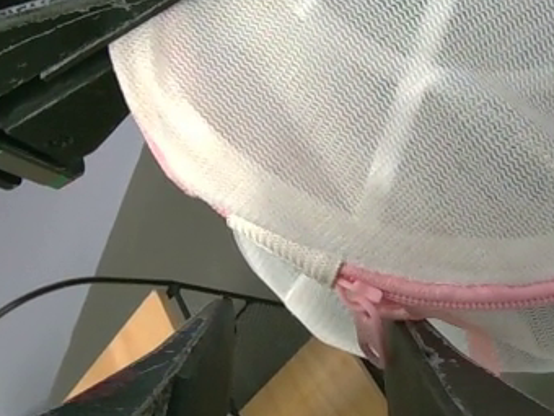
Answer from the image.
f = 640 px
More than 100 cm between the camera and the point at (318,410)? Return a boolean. False
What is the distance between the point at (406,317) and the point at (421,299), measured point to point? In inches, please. Approximately 0.3 in.
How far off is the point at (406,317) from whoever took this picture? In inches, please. Approximately 4.9 in.
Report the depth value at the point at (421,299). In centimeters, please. Approximately 12.1 cm.
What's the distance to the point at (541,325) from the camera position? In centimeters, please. Approximately 14.4 cm.
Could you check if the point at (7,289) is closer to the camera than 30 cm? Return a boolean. False
